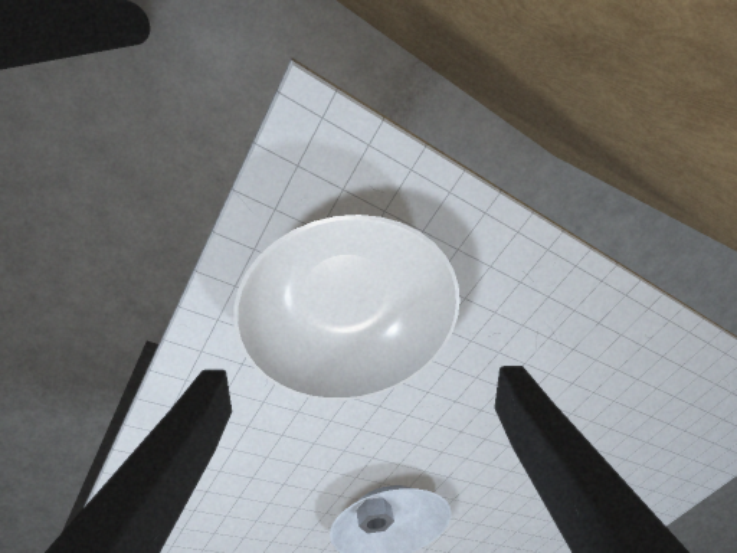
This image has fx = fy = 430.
The plate seen at (408,529) is at a depth of 56.6 cm.
Looking through the camera, the point at (383,55) is about 110.1 cm away.
In this image, the depth of the bowl seen at (346,307) is roughly 37.1 cm.
